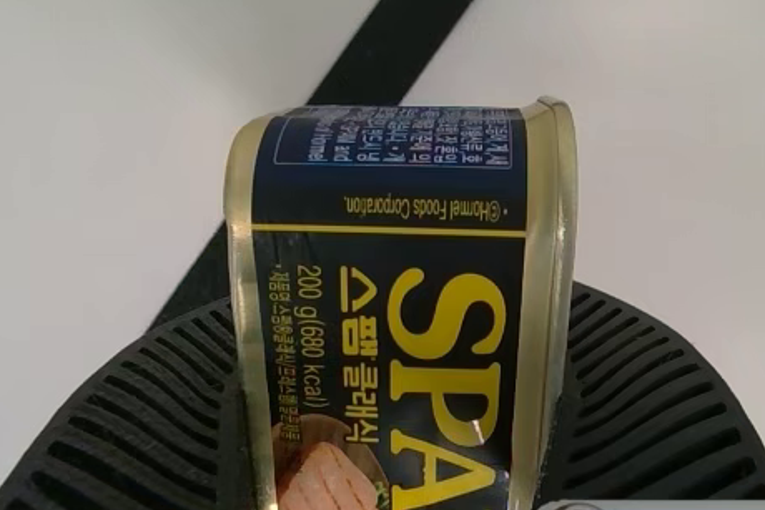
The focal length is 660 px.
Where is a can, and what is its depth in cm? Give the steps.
Pixel: (401, 236)
Edge pixels: (240, 359), (562, 359)
Span in the image = 562 - 240 = 322 px
Actual span ≈ 4.4 cm
Depth = focal length * actual span / span in the image = 660 * 4.4 / 322 = 9.0 cm
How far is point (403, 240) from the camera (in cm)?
8.4
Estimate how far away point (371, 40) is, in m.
0.205
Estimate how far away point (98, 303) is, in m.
0.201
